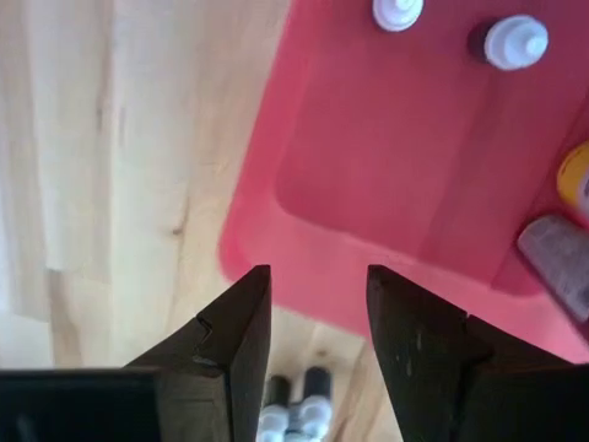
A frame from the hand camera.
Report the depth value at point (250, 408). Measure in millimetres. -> approximately 76 millimetres
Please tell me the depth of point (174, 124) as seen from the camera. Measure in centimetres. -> approximately 20.7 centimetres
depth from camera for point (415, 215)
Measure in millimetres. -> approximately 212 millimetres
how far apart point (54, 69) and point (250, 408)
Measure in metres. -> approximately 0.204 metres
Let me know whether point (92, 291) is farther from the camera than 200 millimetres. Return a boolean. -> true
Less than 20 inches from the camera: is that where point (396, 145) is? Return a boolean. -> true
